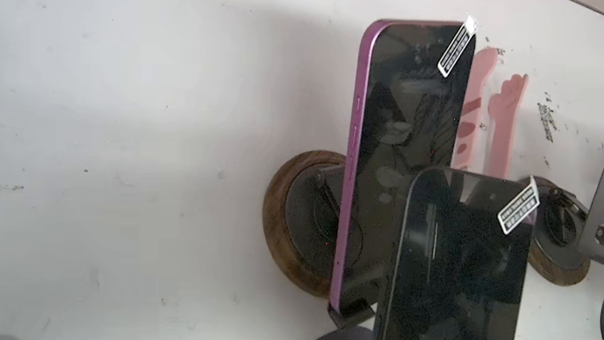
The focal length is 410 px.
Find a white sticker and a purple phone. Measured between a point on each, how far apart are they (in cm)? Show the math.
White sticker: pixel (464, 33), depth ≈ 19.7 cm
Purple phone: pixel (408, 101), depth ≈ 19.1 cm
Difference in the image plane ≈ 4.2 cm
Depth difference = 19.7 - 19.1 = 0.6 cm
Total distance = sqrt(difference in the image plane^2 + depth difference^2) = sqrt(4.2^2 + 0.6^2) = 4.2 cm
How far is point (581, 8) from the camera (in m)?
0.614
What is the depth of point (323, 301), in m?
0.252
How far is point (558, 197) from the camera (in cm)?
36.6
